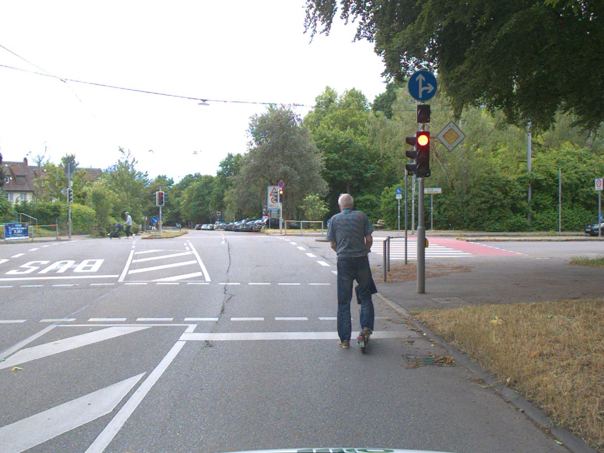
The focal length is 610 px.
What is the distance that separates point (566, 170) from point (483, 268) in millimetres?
29442

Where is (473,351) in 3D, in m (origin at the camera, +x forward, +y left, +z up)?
(6.75, -1.90, -1.32)

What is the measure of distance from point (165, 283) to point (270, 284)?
7.89 feet

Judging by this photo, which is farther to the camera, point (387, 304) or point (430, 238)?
point (430, 238)

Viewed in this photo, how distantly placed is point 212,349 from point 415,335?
2.75 meters

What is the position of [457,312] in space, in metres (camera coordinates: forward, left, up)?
(8.43, -2.16, -1.14)

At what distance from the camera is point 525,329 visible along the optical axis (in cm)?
682

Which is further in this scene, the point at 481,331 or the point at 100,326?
the point at 100,326

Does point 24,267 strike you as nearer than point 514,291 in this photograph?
No

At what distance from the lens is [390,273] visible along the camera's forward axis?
16.5 metres

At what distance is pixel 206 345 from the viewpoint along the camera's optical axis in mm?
7443

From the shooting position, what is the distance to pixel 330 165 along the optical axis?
199ft

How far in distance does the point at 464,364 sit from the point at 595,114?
45.1 feet

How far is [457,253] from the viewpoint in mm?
24471

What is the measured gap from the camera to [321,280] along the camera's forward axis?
15.2 meters

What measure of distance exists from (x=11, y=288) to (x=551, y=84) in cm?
1392

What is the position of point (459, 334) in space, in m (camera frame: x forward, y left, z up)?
(7.33, -1.90, -1.25)

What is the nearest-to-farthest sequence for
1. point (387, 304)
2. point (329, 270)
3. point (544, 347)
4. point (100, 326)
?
point (544, 347), point (100, 326), point (387, 304), point (329, 270)

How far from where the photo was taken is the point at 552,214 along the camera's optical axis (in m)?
42.8

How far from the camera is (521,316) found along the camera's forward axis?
25.0 ft

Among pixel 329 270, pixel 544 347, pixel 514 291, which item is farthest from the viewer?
pixel 329 270

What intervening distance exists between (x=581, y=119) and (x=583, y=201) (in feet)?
92.2

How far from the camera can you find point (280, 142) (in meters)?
51.0
